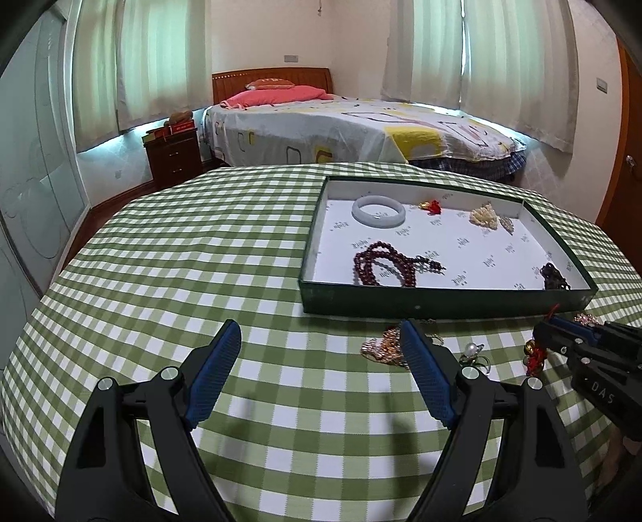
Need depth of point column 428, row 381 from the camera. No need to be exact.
Close to 8 centimetres.
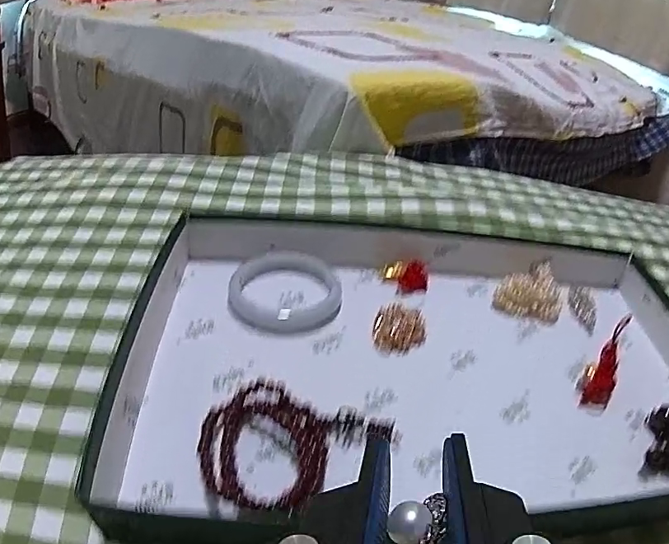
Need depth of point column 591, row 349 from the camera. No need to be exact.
Close to 30 centimetres.
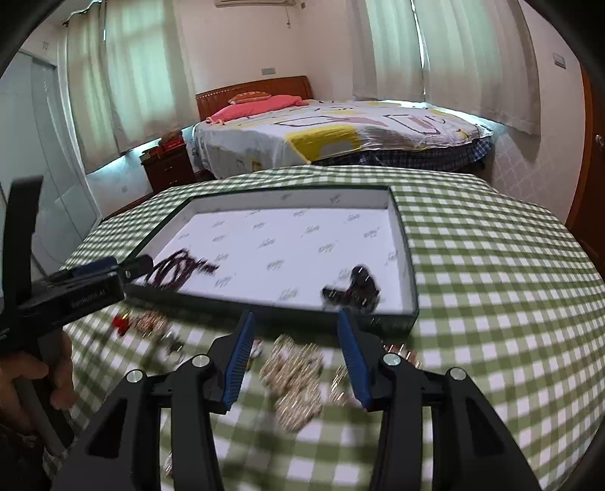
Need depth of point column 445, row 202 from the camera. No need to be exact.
Close to 31 centimetres.
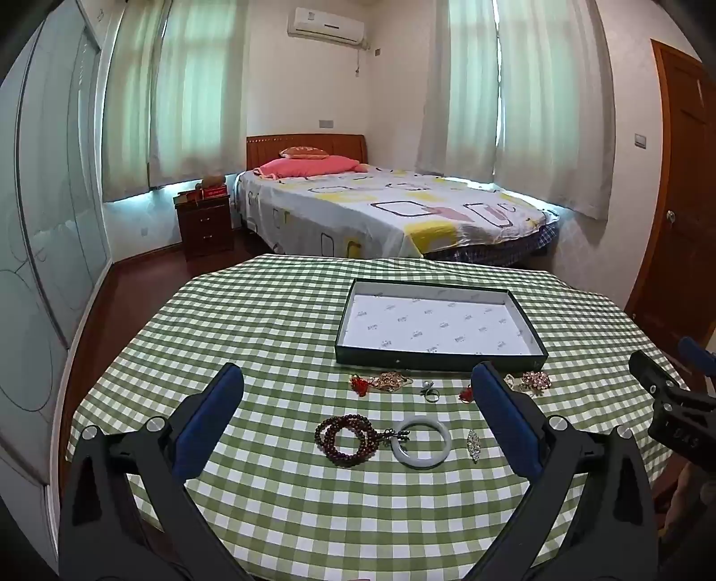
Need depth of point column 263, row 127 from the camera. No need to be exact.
Close to 221 centimetres.
